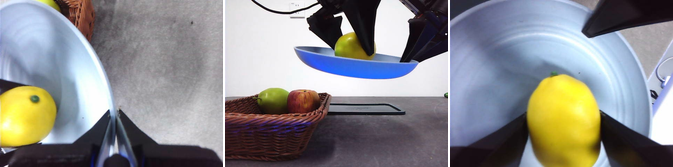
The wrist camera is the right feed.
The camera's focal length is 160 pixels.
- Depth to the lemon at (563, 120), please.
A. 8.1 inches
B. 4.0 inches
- B
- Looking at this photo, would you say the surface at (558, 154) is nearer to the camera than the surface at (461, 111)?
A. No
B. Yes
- B
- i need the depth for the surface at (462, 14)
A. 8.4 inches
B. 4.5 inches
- B
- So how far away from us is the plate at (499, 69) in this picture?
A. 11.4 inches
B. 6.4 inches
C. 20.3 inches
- B
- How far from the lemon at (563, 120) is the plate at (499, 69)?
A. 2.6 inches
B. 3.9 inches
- B
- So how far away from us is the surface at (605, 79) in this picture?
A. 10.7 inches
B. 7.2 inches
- B
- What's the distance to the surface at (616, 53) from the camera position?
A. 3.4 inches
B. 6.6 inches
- B
